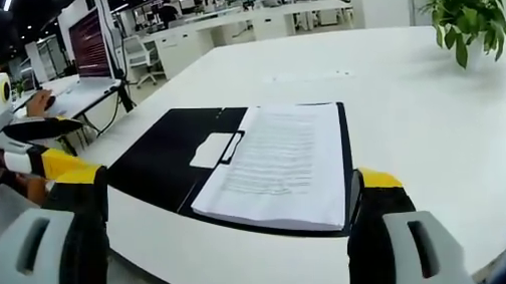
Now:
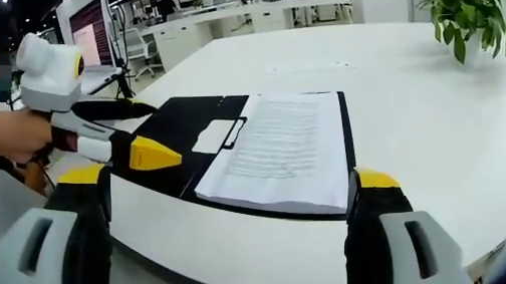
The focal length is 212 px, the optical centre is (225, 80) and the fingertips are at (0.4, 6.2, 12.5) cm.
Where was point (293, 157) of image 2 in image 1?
[289, 172]
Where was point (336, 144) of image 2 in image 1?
[334, 158]
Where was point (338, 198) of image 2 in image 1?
[334, 217]
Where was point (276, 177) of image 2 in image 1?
[272, 193]
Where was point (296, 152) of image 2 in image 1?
[293, 167]
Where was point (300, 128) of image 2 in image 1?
[297, 143]
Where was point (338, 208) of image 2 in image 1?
[334, 225]
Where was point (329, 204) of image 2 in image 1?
[325, 222]
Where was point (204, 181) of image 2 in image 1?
[201, 196]
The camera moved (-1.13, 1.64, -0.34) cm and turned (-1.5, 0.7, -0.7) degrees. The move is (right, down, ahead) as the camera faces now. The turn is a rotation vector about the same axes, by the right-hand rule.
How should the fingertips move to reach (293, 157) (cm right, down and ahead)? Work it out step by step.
Match in image 1: (289, 172)
Lens distortion: too large to triangulate
Estimated depth ≈ 30.1 cm
Right of the camera ≈ 10.6 cm
Down from the camera ≈ 11.9 cm
Offset = (right, down, depth) - fingertips = (10.6, 11.9, 30.1) - (0.4, 6.2, 12.5) = (10.2, 5.7, 17.6) cm
Between the fingers? no
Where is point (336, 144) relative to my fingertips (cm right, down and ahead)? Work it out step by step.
Match in image 1: (334, 158)
Lens distortion: too large to triangulate
Estimated depth ≈ 29.6 cm
Right of the camera ≈ 17.9 cm
Down from the camera ≈ 10.3 cm
Offset = (right, down, depth) - fingertips = (17.9, 10.3, 29.6) - (0.4, 6.2, 12.5) = (17.5, 4.1, 17.1) cm
Between the fingers? no
